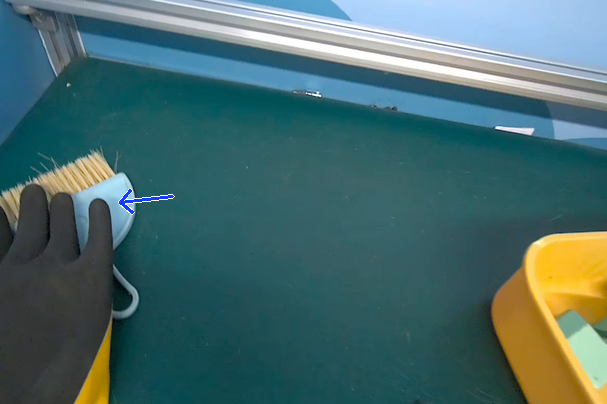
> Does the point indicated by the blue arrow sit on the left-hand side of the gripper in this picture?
yes
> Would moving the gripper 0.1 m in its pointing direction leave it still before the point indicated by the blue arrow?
yes
